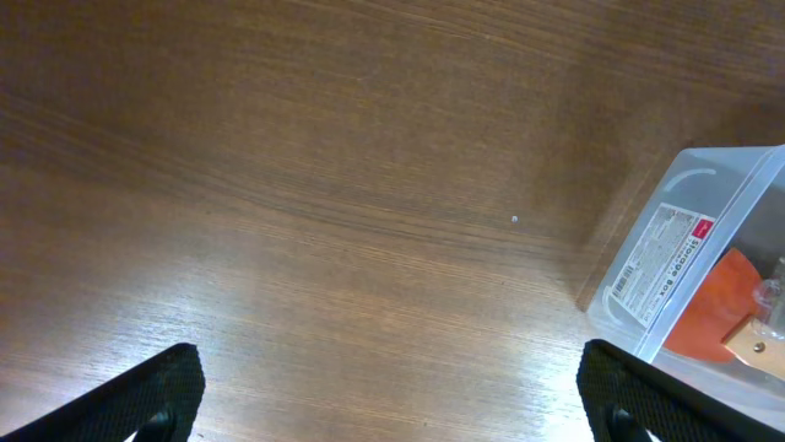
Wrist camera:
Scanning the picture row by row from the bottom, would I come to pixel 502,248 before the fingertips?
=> No.
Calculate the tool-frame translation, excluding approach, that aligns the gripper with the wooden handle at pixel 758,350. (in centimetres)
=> The alignment correction needed for the wooden handle at pixel 758,350 in the gripper's frame is 30.6 cm right and 17.0 cm down.
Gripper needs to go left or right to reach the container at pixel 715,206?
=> With the gripper as reference, the container at pixel 715,206 sits to the right.
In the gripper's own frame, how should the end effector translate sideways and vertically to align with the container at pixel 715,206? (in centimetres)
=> In the tool frame, pointing the fingers straight at the container at pixel 715,206 calls for a shift of 20.1 cm right and 2.7 cm down.
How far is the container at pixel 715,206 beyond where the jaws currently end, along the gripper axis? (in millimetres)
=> The along-axis distance from the fingertips to the container at pixel 715,206 works out to 154 mm.
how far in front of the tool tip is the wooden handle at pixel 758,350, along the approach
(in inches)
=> Along the gripper's pointing direction, the wooden handle at pixel 758,350 lies ahead of the fingertips by 7.1 in.
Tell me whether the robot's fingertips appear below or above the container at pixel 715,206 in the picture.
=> The robot's fingertips appear below the container at pixel 715,206 in the picture.
